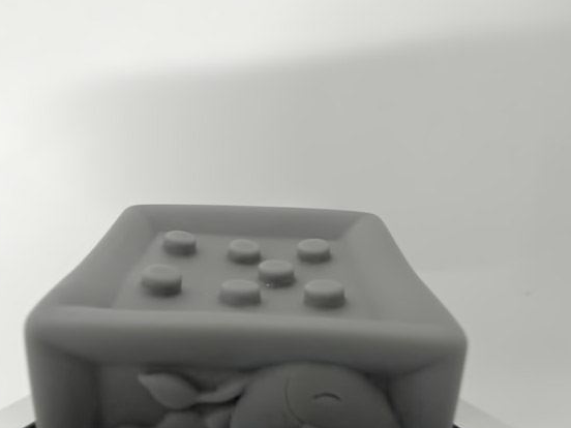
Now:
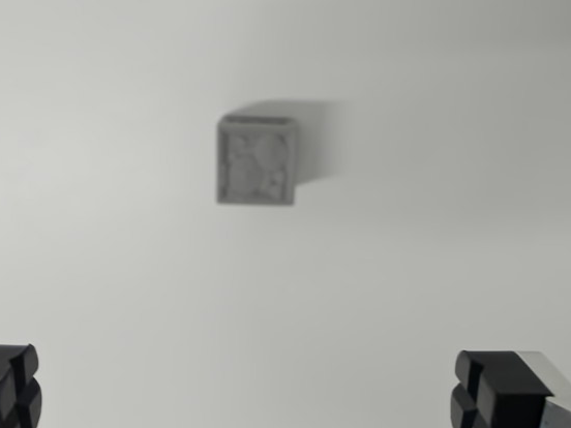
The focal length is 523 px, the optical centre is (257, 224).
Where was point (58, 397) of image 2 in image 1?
out of view
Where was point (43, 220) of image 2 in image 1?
out of view
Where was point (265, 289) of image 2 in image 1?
out of view
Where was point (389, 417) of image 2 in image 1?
out of view
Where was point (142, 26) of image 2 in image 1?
out of view
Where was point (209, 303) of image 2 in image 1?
out of view
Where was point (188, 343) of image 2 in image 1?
out of view
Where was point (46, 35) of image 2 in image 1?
out of view
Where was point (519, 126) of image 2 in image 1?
out of view
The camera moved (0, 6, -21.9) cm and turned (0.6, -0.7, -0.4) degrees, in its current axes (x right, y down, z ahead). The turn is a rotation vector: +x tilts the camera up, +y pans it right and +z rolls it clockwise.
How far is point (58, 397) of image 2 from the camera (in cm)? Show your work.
Same point in image 1: out of view, so can't triangulate
Depth by eye: about 45.9 cm
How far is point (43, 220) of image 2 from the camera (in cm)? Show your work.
Same point in image 1: out of view, so can't triangulate
Depth by eye: about 41.5 cm
